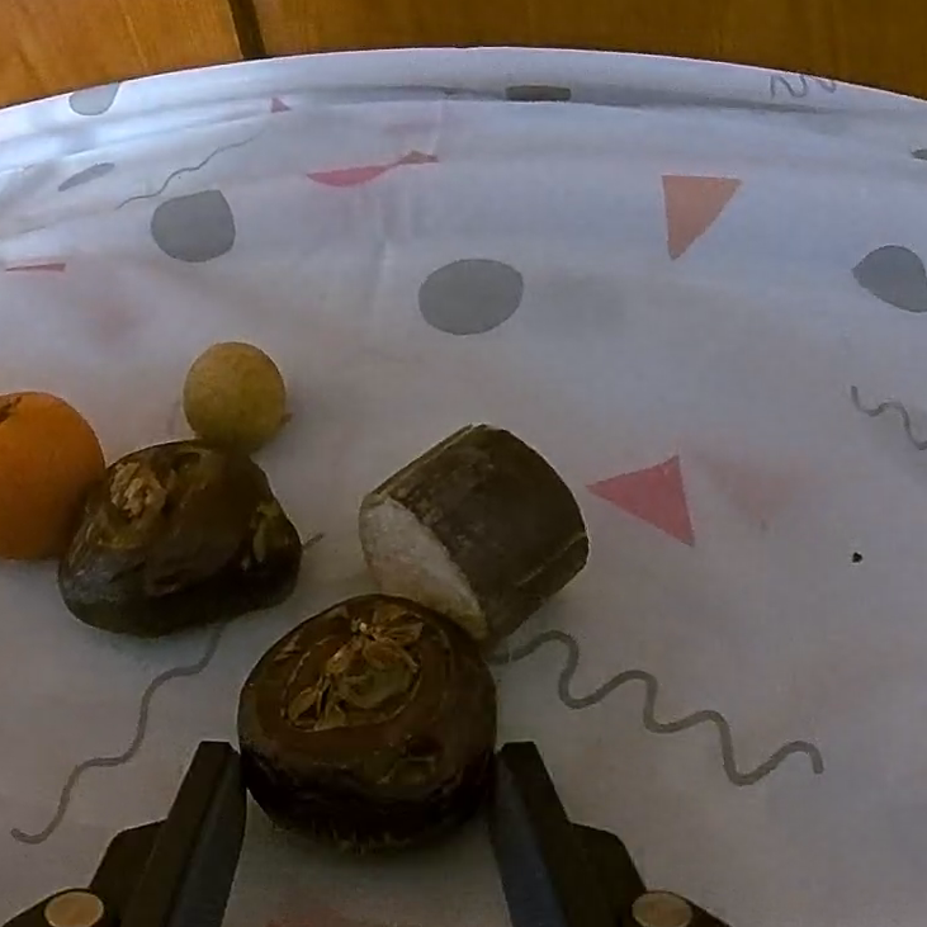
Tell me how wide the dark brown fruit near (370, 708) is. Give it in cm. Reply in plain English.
I'd put it at 3.9 centimeters.
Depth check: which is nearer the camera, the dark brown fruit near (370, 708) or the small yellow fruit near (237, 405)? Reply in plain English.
The dark brown fruit sits closer.
